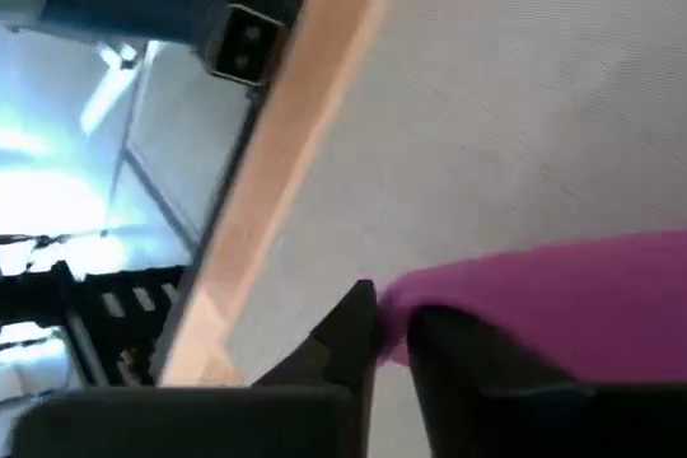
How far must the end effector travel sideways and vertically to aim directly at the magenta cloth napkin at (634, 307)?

Right by 6.4 cm, down by 0.2 cm.

